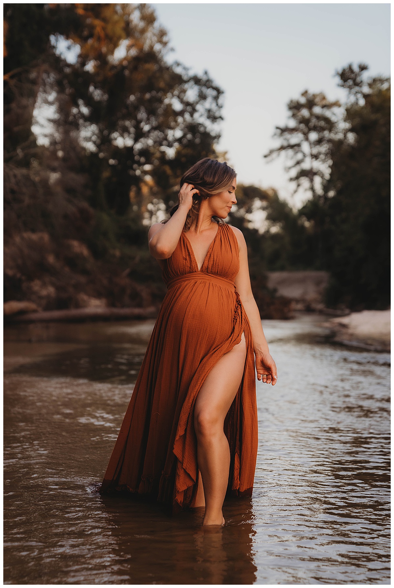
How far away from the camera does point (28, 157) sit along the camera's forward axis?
66.6 feet

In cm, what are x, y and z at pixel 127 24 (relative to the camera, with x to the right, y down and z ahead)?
(-357, -1381, 3212)

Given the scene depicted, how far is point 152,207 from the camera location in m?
73.1

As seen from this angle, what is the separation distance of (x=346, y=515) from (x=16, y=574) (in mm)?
1744

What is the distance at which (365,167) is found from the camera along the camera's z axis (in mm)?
29875

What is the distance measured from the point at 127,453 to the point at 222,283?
1088 mm

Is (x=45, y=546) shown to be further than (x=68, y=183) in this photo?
No

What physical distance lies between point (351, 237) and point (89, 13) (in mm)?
17330

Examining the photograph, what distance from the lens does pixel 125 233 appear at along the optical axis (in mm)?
34344

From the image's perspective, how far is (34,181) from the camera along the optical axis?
18.7 metres

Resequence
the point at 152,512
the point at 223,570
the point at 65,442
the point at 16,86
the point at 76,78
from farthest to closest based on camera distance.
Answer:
the point at 76,78 > the point at 16,86 > the point at 65,442 > the point at 152,512 > the point at 223,570

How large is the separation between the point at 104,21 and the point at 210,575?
95.0 ft

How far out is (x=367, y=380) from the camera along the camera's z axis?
28.3ft

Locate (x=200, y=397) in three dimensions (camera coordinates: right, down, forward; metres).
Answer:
(0.02, 0.51, 3.10)

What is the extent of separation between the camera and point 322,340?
598 inches

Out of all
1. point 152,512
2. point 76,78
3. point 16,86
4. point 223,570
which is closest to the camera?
point 223,570

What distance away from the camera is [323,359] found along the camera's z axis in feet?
36.8

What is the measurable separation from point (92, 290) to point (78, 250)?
301 centimetres

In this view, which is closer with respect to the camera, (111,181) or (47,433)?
(47,433)

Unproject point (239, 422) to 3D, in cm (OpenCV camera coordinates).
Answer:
(24, 72, 350)

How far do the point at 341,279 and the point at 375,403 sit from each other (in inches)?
1188

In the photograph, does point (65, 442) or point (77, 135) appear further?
point (77, 135)

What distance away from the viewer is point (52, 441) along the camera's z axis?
493cm
